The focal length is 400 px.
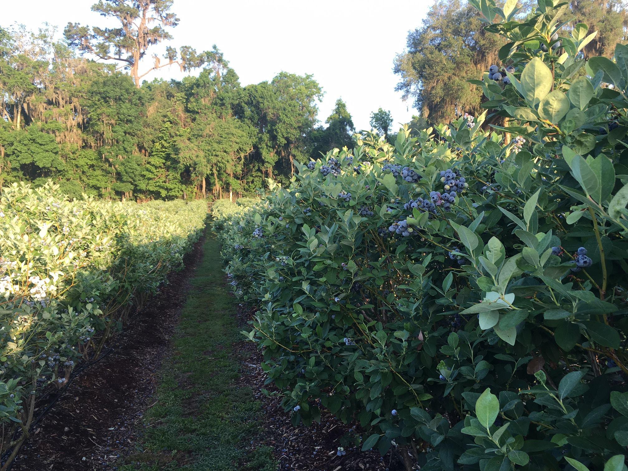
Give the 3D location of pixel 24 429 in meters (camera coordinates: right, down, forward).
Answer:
(-2.32, 1.56, 3.23)

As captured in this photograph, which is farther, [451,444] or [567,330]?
[451,444]

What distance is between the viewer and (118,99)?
138 feet

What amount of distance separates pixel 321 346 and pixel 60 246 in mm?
3526

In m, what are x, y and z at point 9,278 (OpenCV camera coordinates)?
(-2.48, 0.35, 3.29)

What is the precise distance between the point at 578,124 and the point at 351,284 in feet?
4.62

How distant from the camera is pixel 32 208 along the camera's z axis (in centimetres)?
569

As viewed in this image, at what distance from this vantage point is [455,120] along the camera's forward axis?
2.63 meters

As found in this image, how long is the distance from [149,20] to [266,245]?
57999mm

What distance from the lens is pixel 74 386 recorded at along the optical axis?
4590mm

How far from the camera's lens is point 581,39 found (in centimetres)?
154

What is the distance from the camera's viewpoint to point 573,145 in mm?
1233

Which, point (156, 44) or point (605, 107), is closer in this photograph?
point (605, 107)

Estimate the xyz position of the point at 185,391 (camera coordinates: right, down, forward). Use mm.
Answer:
(-1624, 1962, 5082)

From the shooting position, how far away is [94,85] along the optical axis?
1608 inches

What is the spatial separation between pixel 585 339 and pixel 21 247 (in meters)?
4.70

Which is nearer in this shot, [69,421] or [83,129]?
[69,421]

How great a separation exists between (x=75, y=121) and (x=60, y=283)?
45.0m

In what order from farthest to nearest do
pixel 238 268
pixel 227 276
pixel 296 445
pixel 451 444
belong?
pixel 227 276
pixel 238 268
pixel 296 445
pixel 451 444

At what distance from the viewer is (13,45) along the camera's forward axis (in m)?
40.5

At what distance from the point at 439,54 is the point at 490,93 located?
31498 millimetres

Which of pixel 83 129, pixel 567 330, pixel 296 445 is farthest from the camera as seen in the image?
pixel 83 129

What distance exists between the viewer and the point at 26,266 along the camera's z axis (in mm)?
3781
